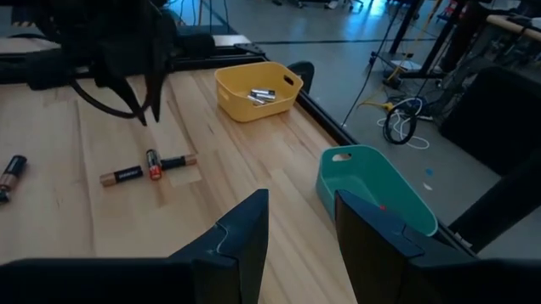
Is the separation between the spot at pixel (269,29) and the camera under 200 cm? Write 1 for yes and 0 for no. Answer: 0
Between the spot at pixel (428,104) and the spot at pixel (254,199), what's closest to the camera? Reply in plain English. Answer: From the camera's viewpoint, the closer of the spot at pixel (428,104) and the spot at pixel (254,199) is the spot at pixel (254,199).
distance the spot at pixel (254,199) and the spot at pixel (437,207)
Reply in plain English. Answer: The real-world distance between the spot at pixel (254,199) and the spot at pixel (437,207) is approximately 183 cm.
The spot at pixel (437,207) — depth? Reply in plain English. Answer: Relative to the camera, the spot at pixel (437,207) sits at a depth of 160 cm.
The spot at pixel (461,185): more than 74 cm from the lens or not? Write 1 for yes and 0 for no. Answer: 1
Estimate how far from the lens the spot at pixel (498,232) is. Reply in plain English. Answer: Relative to the camera, the spot at pixel (498,232) sits at a depth of 107 cm.
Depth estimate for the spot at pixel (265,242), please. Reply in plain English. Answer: The distance from the camera to the spot at pixel (265,242) is 9 cm.
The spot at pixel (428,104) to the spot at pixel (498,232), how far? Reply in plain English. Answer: Between the spot at pixel (428,104) and the spot at pixel (498,232), the distance is 166 cm.
